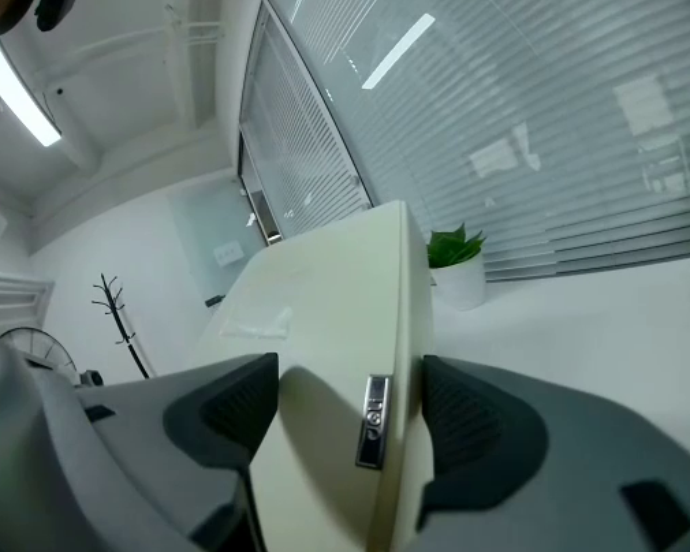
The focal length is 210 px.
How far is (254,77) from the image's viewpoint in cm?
91.4

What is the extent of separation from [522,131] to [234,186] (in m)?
2.629

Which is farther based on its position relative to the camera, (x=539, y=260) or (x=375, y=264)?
(x=539, y=260)

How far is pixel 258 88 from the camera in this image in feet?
3.044

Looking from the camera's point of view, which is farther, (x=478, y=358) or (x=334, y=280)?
(x=478, y=358)

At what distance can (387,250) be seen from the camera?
0.115 meters

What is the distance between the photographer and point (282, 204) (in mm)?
1322

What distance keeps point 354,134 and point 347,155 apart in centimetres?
7.0

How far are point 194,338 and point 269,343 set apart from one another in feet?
7.770

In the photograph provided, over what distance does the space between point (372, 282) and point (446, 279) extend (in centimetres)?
29.3

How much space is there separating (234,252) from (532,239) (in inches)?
93.23

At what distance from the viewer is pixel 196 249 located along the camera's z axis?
191.0 cm

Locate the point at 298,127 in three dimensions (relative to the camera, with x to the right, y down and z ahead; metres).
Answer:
(-0.216, -0.667, 0.787)

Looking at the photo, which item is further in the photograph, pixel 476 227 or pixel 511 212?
pixel 476 227

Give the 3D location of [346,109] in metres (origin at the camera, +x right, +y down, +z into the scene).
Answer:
(0.002, -0.521, 0.532)

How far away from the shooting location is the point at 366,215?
13.9 cm

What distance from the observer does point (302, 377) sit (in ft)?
0.334

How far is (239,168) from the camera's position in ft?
6.701

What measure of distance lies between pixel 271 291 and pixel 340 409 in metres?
0.095

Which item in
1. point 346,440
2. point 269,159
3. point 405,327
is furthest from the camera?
point 269,159

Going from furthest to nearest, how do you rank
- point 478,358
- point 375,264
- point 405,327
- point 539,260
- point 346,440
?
1. point 539,260
2. point 478,358
3. point 375,264
4. point 405,327
5. point 346,440

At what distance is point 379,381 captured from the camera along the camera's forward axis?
7.9cm

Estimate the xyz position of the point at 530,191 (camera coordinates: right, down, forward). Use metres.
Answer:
(0.339, -0.146, 0.277)
